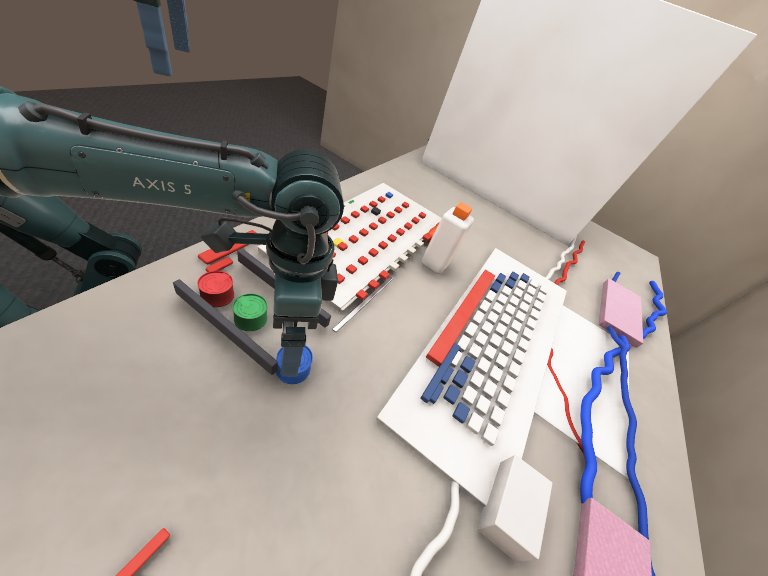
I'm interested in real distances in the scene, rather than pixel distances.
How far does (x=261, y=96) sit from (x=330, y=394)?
11.414 ft

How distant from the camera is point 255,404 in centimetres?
44.9

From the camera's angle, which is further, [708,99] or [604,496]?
[708,99]

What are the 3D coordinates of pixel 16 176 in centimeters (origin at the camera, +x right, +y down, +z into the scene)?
(-24.5, -7.4, 20.8)

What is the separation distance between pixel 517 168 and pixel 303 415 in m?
0.97

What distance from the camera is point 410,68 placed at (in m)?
2.02

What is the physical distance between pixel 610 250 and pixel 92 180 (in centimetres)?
136.2

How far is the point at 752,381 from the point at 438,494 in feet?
5.88

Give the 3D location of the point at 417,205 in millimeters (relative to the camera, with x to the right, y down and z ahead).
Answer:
(99, -245, 927)

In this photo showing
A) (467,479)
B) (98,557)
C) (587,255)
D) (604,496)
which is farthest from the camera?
(587,255)

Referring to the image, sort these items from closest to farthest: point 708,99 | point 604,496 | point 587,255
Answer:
point 604,496 → point 587,255 → point 708,99

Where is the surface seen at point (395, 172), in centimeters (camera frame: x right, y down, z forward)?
(3.9, -39.5, 106.9)

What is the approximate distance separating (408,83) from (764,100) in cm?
173.1

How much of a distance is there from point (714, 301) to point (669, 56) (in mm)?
1724

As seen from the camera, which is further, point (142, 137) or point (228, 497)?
point (228, 497)

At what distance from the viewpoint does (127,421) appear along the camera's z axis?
0.40 meters

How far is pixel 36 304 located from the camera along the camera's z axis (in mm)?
1184

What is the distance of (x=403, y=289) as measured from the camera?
69.3cm

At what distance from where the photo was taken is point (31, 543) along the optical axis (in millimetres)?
307

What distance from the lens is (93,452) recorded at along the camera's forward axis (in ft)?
1.20

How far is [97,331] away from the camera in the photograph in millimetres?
457

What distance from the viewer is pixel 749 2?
1236 millimetres

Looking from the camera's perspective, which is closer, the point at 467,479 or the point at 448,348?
the point at 467,479
